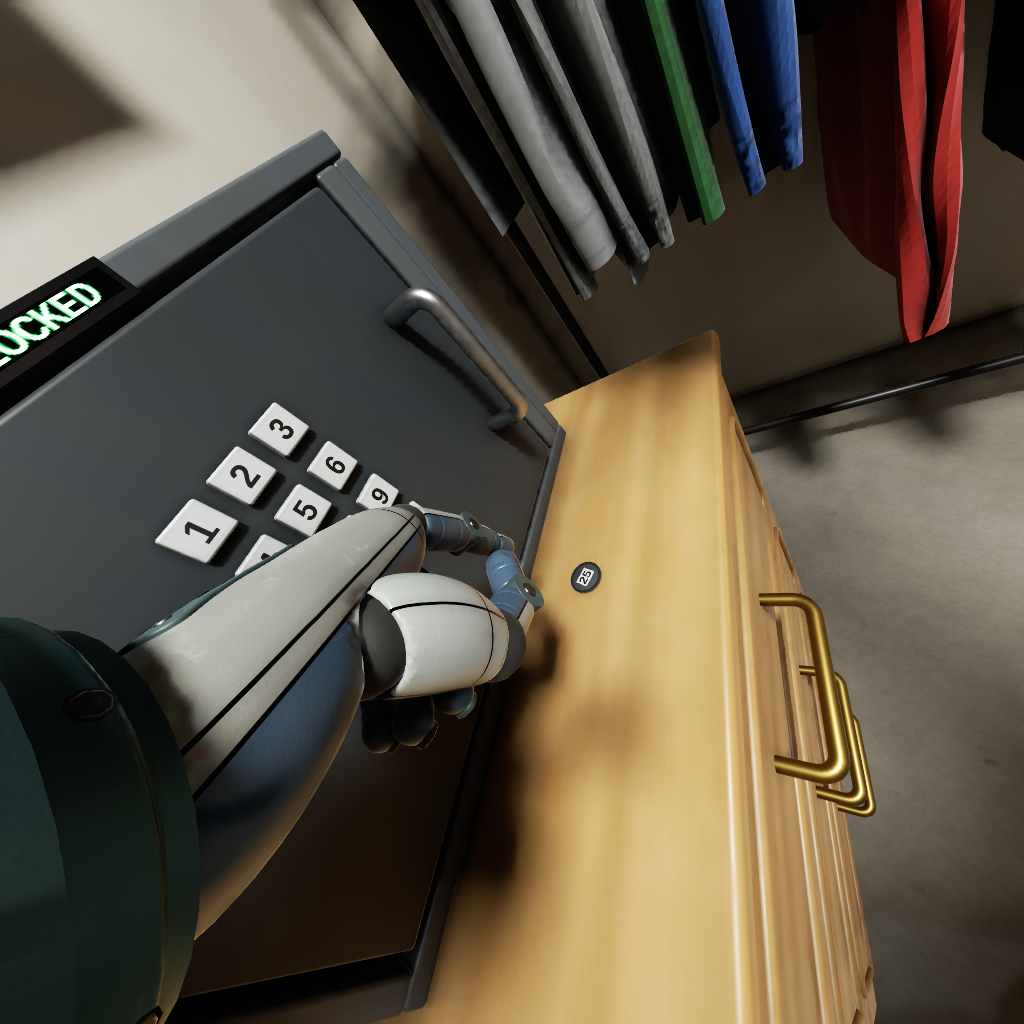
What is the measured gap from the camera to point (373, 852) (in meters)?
0.173

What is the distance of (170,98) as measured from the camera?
1.648ft

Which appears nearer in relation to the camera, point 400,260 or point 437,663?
point 437,663

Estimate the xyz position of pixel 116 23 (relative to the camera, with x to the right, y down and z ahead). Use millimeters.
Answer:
(-514, -635, 471)

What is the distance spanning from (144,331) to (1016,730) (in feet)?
3.404

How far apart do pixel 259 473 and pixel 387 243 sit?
0.183 meters

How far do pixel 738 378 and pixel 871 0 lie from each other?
84.7cm

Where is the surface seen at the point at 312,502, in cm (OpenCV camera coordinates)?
(-9.6, -0.5, 17.5)

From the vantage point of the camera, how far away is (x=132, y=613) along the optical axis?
0.419ft

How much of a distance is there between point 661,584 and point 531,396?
0.206 meters

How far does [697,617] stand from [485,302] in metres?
0.995

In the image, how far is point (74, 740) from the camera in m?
0.035

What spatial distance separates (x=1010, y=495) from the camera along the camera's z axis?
2.177 feet

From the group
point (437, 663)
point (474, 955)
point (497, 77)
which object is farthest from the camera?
point (497, 77)

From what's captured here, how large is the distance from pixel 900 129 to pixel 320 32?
3.305ft

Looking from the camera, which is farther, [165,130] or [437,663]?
[165,130]

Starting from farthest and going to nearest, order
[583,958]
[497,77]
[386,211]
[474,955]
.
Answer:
[497,77] → [386,211] → [474,955] → [583,958]

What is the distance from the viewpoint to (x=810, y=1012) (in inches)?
7.62

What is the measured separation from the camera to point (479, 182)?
1.734 ft

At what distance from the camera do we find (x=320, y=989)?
0.501ft

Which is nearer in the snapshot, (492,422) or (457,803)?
(457,803)

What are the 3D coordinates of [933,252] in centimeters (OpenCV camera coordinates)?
(50.1, -30.8, 43.1)

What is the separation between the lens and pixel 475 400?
28.1 cm
